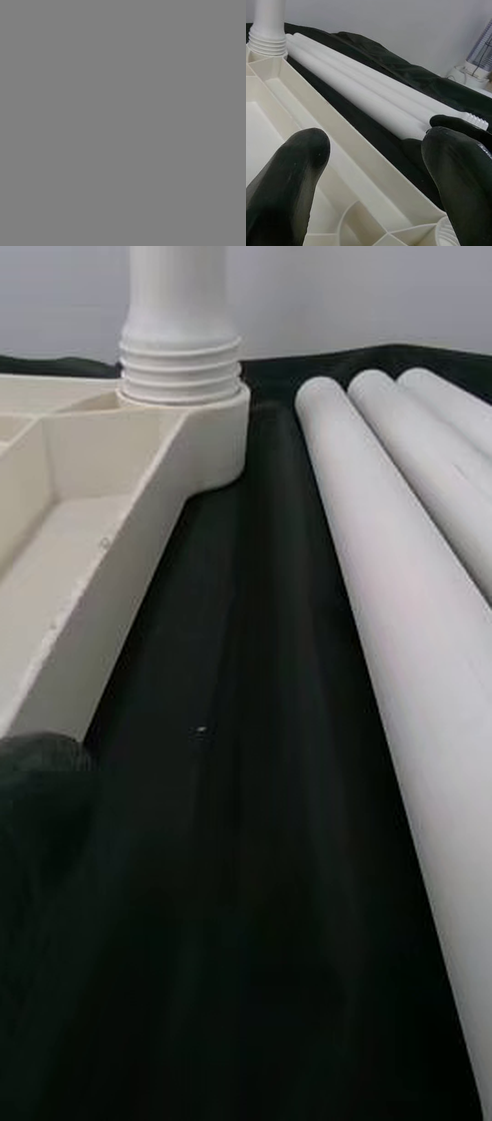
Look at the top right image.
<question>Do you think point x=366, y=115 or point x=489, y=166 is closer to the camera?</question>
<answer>point x=489, y=166</answer>
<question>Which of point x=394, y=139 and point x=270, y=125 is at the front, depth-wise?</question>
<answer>point x=270, y=125</answer>
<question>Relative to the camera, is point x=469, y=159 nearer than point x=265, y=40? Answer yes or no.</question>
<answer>yes</answer>
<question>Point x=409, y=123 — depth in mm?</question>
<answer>311 mm</answer>
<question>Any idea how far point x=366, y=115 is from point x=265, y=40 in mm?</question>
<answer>180 mm</answer>
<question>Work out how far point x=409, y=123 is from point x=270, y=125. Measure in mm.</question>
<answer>185 mm</answer>
